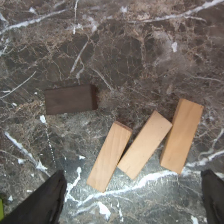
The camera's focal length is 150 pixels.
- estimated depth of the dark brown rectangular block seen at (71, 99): 0.173 m
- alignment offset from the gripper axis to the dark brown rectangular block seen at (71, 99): 0.075 m left; 0.008 m up
